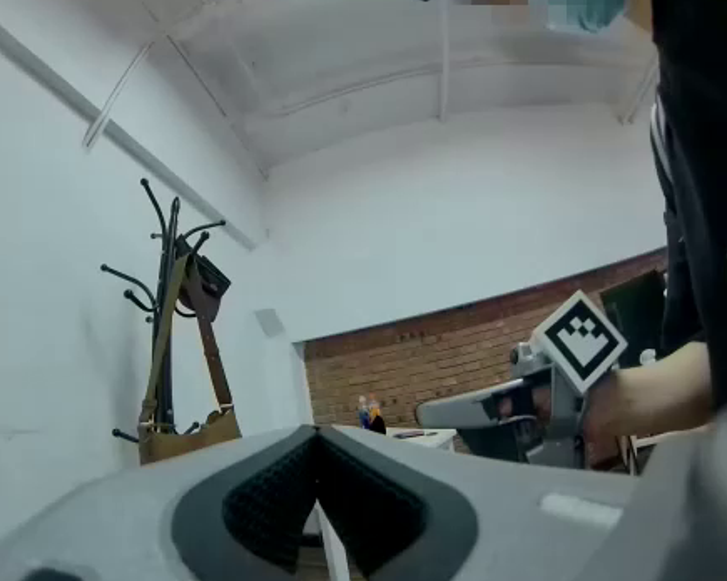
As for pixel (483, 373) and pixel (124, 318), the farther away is pixel (483, 373).
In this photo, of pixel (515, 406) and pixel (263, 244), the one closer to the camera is pixel (515, 406).
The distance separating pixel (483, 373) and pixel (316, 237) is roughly 5ft.
